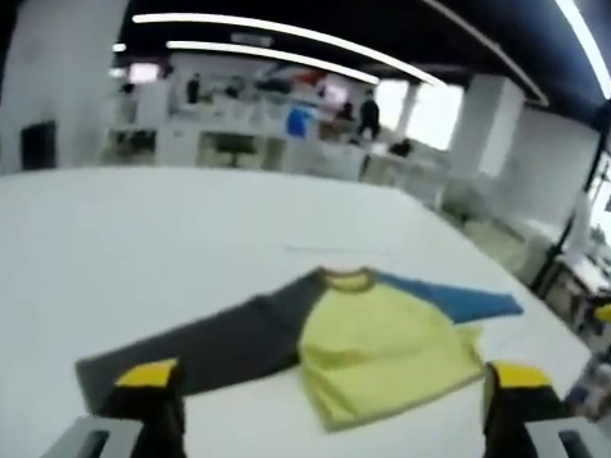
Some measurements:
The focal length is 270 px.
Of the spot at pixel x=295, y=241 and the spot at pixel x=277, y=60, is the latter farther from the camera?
Yep
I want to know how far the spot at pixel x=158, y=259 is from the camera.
1.6 feet
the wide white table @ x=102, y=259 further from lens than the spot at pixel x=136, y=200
Nope
